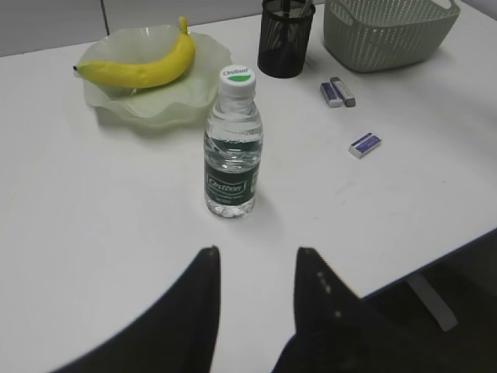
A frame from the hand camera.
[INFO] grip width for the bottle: 56 millimetres
